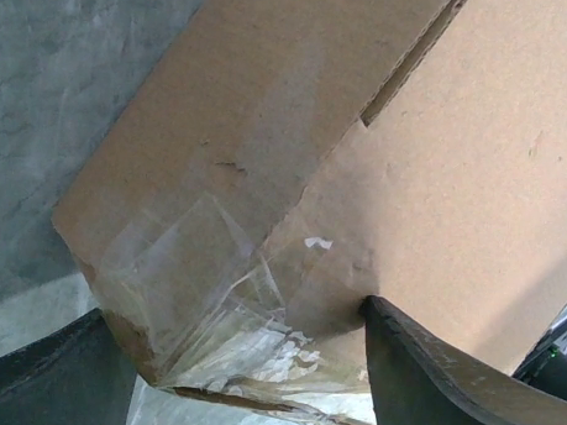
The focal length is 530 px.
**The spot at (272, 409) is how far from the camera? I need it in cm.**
13.7 centimetres

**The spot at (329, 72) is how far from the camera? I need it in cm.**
10.7 centimetres

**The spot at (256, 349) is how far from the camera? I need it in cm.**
11.9 centimetres

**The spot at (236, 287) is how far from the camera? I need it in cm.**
10.6 centimetres

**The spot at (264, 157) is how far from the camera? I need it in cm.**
10.7 centimetres

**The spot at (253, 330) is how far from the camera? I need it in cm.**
11.6 centimetres

